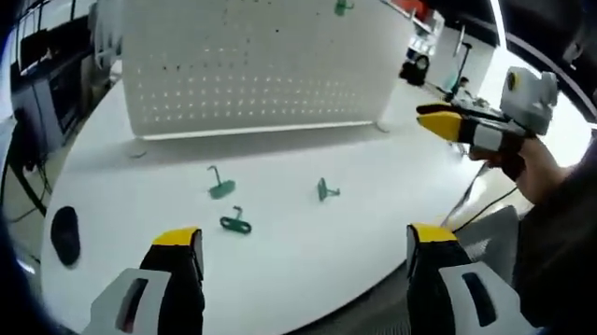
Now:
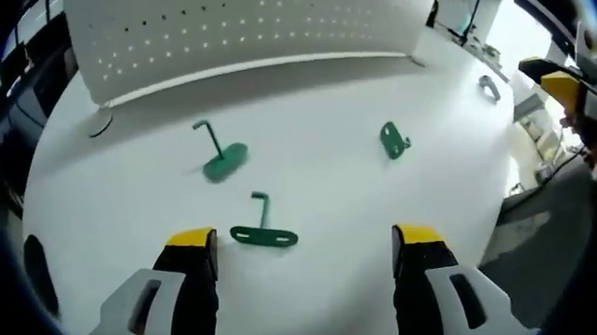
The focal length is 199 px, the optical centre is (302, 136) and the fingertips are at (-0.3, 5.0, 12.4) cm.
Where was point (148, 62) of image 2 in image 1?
[177, 118]
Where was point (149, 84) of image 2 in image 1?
[175, 132]
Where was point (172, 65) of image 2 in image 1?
[193, 123]
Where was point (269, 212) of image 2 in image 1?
[240, 217]
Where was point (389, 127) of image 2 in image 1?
[322, 181]
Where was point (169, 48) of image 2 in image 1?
[192, 112]
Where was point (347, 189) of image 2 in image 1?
[287, 213]
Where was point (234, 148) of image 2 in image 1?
[227, 183]
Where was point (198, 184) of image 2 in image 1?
[202, 199]
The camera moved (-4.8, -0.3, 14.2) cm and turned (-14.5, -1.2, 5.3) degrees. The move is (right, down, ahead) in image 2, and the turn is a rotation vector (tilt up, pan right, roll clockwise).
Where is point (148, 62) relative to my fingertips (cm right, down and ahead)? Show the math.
In image 1: (177, 118)
Lens distortion: too large to triangulate
Estimated depth: about 18.7 cm
Right of the camera: about -20.0 cm
Down from the camera: about -9.6 cm
Offset = (right, down, depth) - fingertips = (-20.0, -9.6, 18.7) - (-0.3, 5.0, 12.4) = (-19.7, -14.6, 6.3) cm
Between the fingers? no
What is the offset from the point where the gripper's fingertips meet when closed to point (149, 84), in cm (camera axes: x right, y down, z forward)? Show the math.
In image 1: (175, 132)
Lens distortion: too large to triangulate
Estimated depth: about 20.7 cm
Right of the camera: about -21.1 cm
Down from the camera: about -7.2 cm
Offset = (right, down, depth) - fingertips = (-21.1, -7.2, 20.7) - (-0.3, 5.0, 12.4) = (-20.8, -12.2, 8.3) cm
Between the fingers? no
